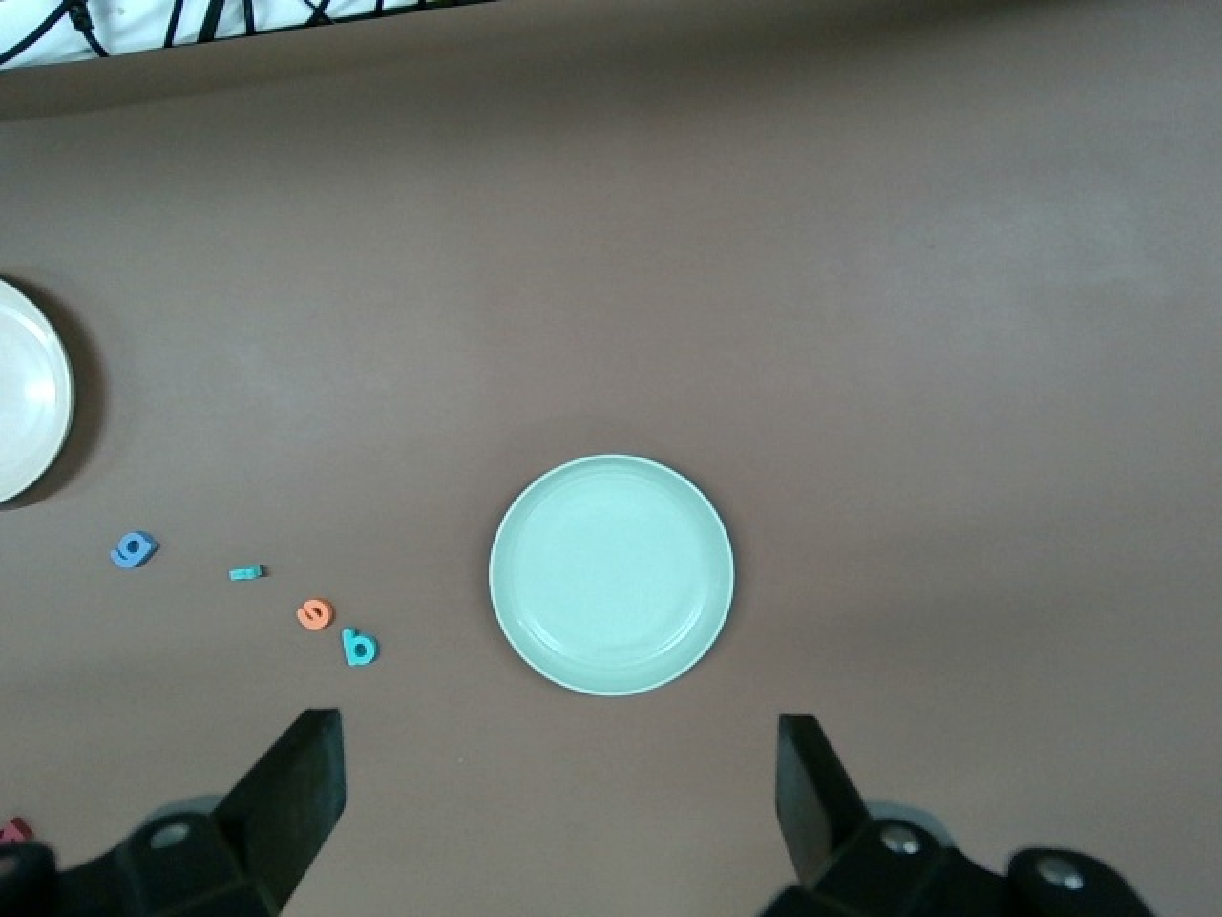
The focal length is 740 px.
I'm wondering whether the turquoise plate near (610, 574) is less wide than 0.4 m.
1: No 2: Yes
2

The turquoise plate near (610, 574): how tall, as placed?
0.017 m.

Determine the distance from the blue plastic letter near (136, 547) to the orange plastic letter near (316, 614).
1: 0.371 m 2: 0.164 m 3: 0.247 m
2

